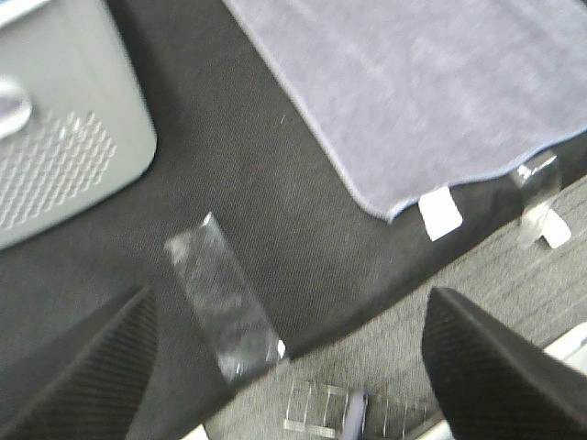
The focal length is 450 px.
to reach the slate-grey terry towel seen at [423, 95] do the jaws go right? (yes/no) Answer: Yes
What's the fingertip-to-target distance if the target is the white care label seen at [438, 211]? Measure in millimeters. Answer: Approximately 285 mm
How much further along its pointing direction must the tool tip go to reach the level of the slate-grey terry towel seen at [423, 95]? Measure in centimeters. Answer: Approximately 33.8 cm
